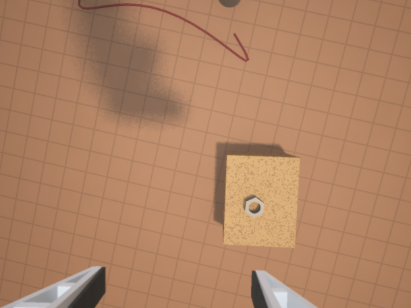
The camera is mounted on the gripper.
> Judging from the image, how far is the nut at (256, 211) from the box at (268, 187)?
A straight line from the nut at (256, 211) to the box at (268, 187) would be 39 millimetres long.
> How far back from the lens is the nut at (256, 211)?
The depth of the nut at (256, 211) is 406 millimetres.
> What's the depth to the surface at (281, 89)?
The estimated depth of the surface at (281, 89) from the camera is 488 millimetres.
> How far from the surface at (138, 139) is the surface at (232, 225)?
distance from the surface at (232, 225) to the surface at (138, 139) is roughly 225 millimetres
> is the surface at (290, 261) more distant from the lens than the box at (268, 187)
Yes.
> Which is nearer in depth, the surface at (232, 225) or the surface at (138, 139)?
From the camera's viewpoint, the closer of the surface at (232, 225) and the surface at (138, 139) is the surface at (232, 225).
